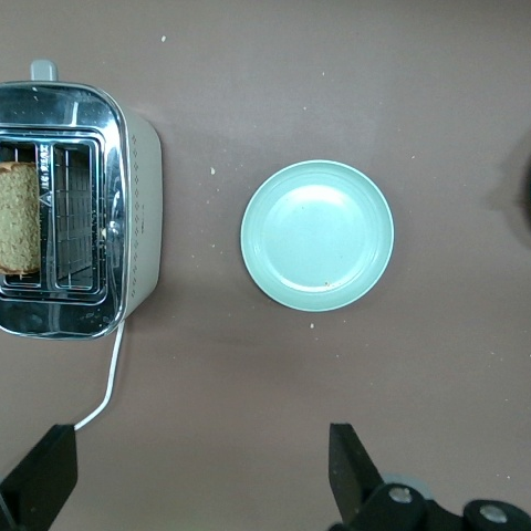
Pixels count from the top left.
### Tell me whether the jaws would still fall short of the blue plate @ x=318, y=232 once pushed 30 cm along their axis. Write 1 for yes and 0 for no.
1

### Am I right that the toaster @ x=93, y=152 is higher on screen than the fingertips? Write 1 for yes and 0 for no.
1

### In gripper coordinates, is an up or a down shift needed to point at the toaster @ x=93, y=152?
Up

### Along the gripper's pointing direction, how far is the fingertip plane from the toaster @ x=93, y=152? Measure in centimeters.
24.4 cm

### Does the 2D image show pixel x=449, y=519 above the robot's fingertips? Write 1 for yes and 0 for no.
0

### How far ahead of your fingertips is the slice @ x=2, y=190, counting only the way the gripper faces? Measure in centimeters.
22.5 cm

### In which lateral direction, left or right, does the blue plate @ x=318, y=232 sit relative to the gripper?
Right

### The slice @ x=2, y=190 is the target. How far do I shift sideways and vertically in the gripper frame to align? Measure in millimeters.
194 mm to the left, 113 mm up

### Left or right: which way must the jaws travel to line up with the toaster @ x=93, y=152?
Left

